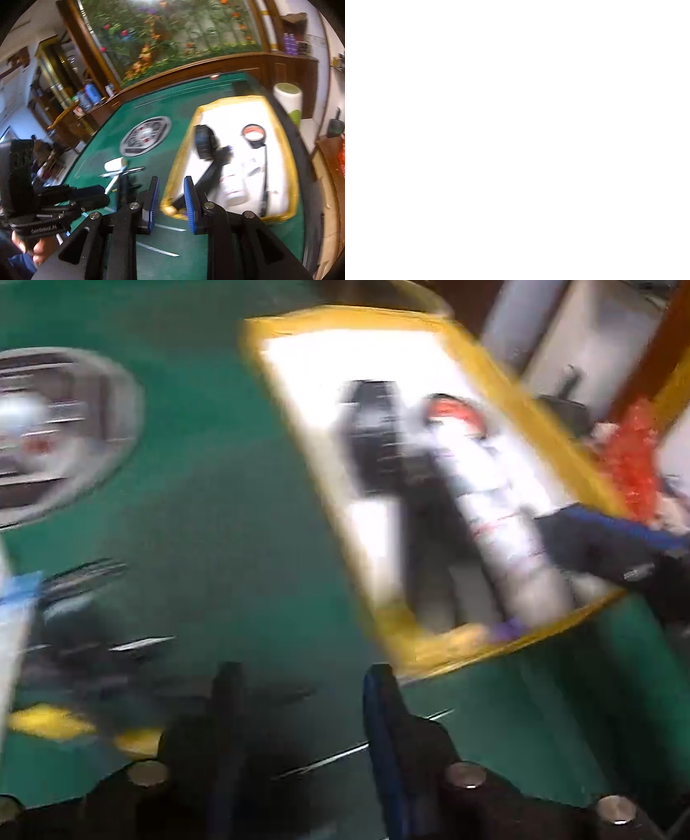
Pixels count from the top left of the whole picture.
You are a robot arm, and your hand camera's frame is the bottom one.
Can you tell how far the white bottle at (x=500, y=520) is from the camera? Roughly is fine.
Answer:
29 centimeters.
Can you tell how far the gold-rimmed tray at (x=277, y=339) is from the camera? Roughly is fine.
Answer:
37 centimeters.
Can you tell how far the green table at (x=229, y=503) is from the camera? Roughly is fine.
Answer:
29 centimeters.
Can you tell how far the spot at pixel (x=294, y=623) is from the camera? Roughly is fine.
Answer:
25 centimeters.
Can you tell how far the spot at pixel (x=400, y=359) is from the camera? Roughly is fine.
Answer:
40 centimeters.
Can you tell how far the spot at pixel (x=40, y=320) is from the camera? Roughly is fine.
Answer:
36 centimeters.
